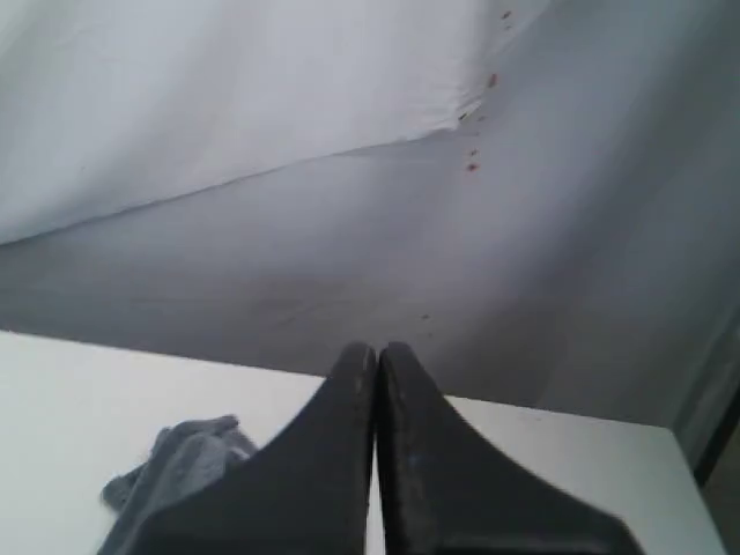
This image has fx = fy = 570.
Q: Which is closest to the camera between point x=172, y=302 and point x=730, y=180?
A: Point x=730, y=180.
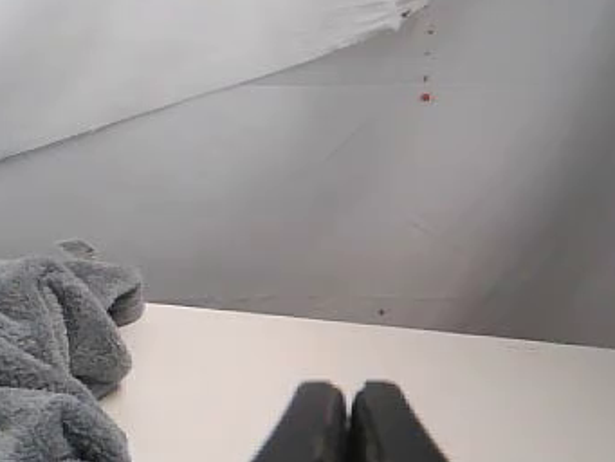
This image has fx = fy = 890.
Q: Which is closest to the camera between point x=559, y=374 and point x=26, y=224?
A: Point x=559, y=374.
